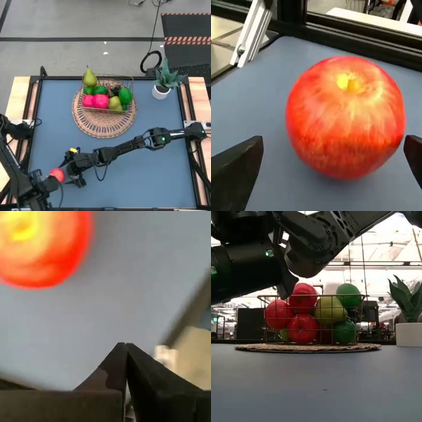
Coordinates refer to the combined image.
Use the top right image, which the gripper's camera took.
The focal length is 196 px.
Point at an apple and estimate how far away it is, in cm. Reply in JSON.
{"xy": [344, 114], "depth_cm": 9.1}
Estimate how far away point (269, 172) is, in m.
0.126
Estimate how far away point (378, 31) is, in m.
0.266
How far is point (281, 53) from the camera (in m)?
0.243
